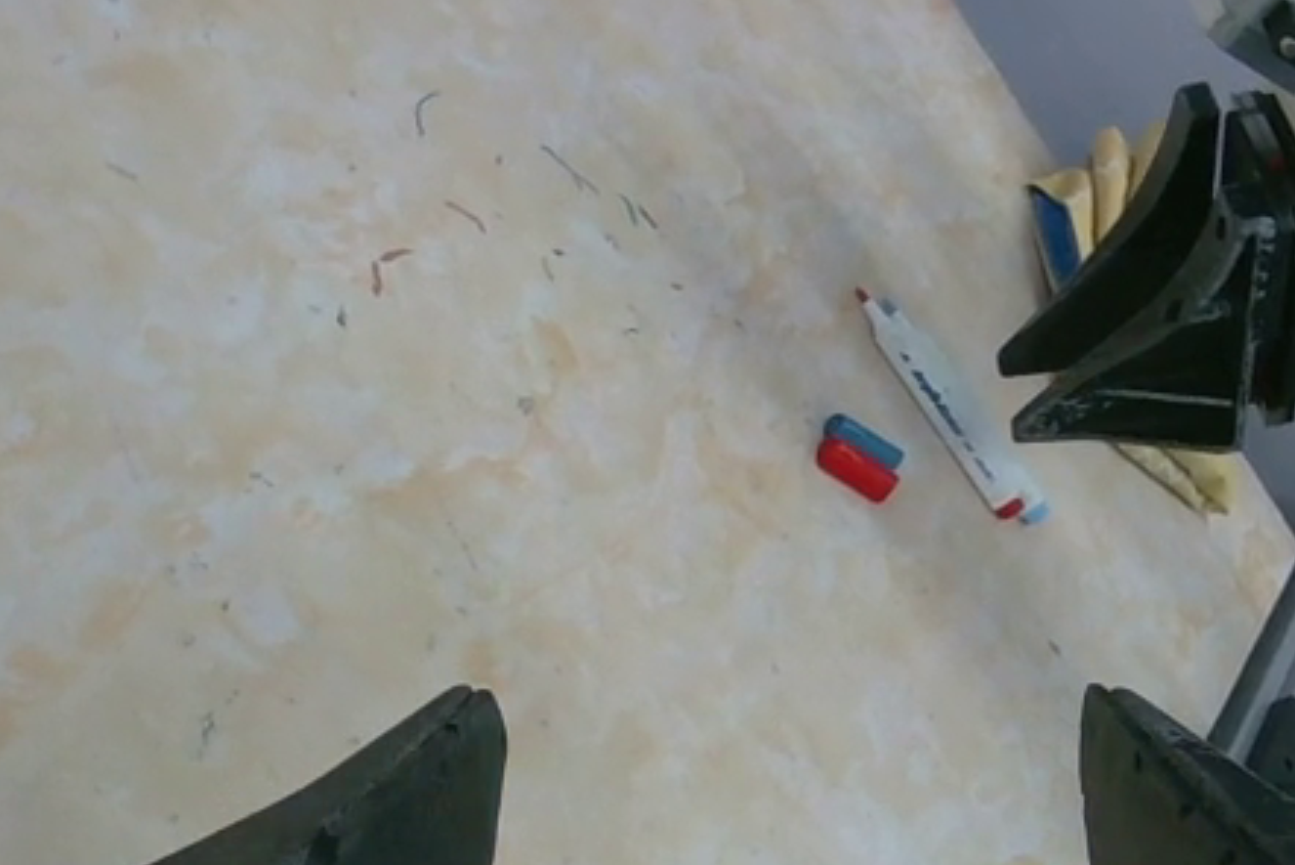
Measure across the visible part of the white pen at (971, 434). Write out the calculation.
Actual size ~ 11.2 cm
Edge pixels: (880, 301), (1032, 523)
Size in the image = sqrt((1032 - 880)**2 + (523 - 301)**2) = 269 px
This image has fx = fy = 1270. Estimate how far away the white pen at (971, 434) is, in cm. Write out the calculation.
Depth = focal length * actual size / size in the image = 1270 * 11.2 / 269 = 52.9 cm
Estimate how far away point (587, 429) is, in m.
0.386
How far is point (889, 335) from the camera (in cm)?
51.8
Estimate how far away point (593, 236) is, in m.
0.425
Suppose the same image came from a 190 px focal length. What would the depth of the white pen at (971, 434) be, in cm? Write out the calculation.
Depth = focal length * actual size / size in the image = 190 * 11.2 / 269 = 7.9 cm
